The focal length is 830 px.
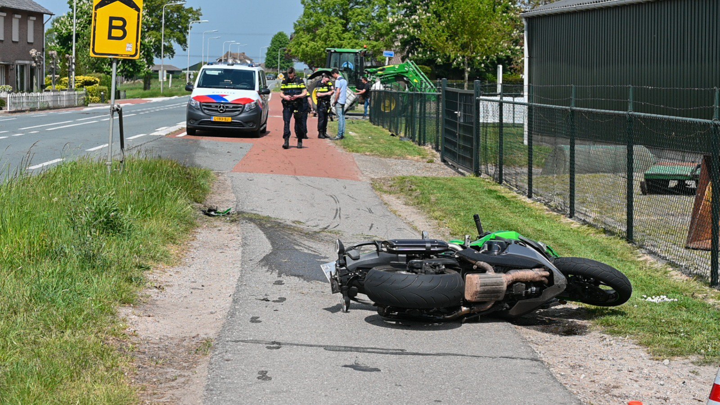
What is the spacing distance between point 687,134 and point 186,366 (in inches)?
238

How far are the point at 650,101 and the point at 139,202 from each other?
17.1 metres

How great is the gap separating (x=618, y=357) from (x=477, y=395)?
144 centimetres

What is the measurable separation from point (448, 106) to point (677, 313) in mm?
12885

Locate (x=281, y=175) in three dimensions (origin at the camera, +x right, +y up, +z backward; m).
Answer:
(-1.44, 0.50, -15.29)

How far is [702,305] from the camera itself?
698cm

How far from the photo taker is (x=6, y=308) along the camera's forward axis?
5.40 m

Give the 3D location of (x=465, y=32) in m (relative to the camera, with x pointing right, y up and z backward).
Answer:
(6.14, 9.87, -47.91)

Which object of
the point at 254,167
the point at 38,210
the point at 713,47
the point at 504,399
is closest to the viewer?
the point at 504,399

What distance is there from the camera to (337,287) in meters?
6.21

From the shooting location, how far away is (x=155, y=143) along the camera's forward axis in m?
19.7

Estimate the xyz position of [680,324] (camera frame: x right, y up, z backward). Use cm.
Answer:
(242, -92, -625)

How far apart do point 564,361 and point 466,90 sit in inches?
472

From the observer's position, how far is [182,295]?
6.89m

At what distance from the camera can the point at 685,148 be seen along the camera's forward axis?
8828 mm

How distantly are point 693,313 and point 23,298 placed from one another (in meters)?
5.07

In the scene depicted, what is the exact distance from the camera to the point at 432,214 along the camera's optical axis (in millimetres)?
12273

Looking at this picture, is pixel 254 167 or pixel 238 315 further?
pixel 254 167

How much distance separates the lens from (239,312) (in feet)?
20.4

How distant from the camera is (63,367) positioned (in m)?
4.54

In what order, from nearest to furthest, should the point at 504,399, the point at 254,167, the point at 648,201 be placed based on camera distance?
the point at 504,399 → the point at 648,201 → the point at 254,167

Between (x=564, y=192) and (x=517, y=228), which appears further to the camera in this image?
(x=564, y=192)
